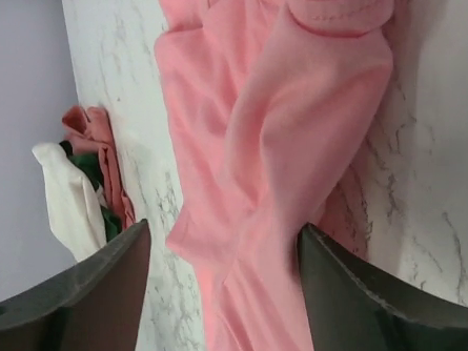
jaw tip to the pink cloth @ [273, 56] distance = 6.5 cm
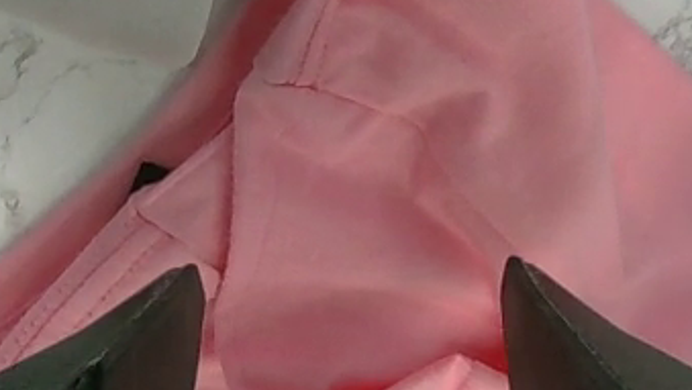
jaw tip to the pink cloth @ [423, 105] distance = 5.3 cm
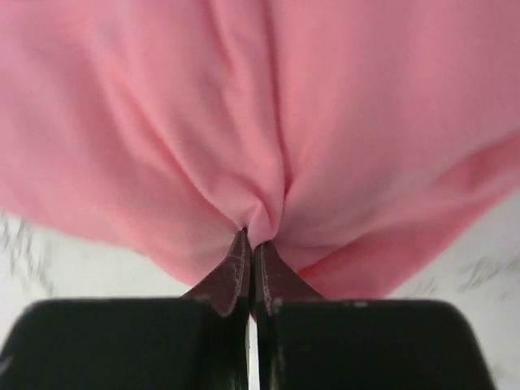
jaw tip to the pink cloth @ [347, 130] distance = 6.4 cm
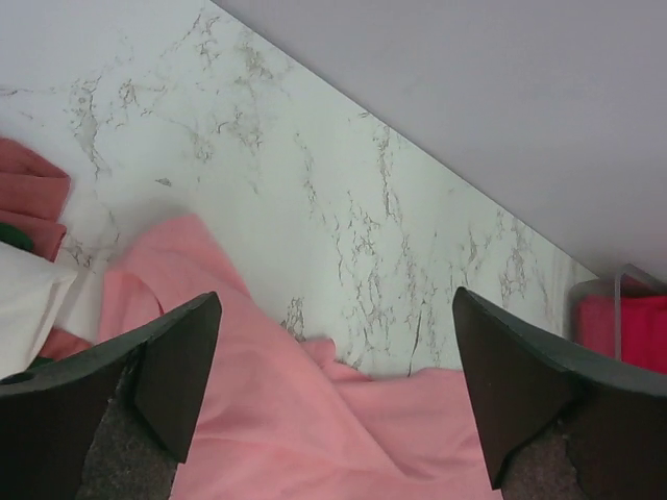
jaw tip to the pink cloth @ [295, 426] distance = 25.0 cm
